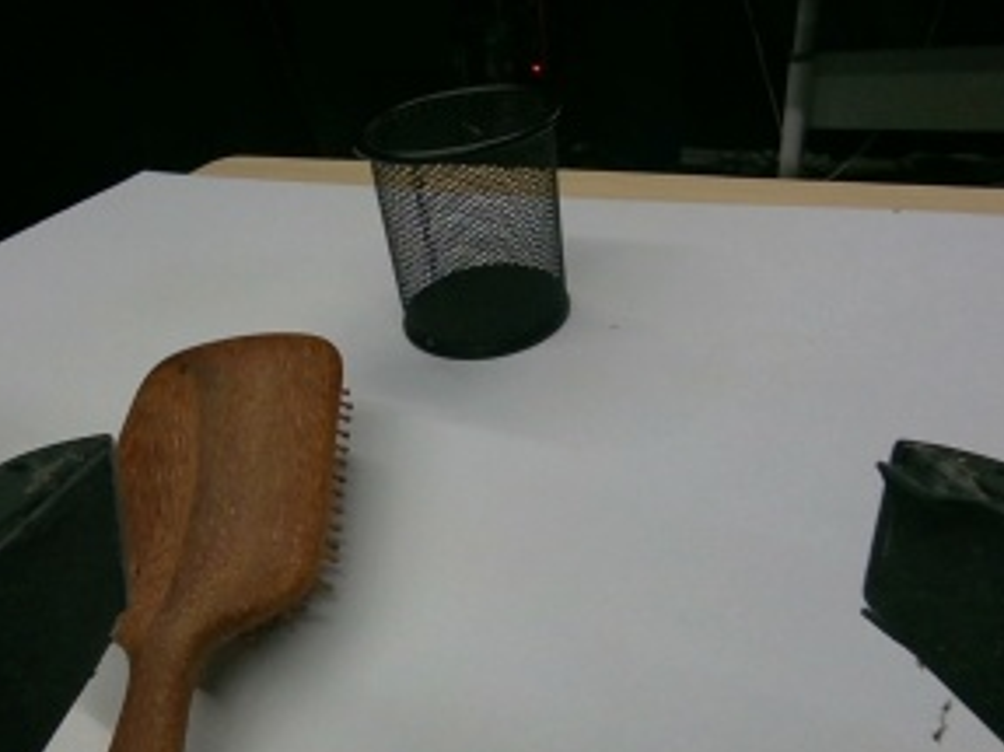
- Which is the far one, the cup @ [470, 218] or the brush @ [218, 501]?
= cup
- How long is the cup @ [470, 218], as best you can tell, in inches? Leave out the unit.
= 4.9
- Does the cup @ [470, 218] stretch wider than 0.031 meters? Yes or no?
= Yes.
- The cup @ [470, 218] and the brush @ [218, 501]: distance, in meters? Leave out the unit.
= 0.156
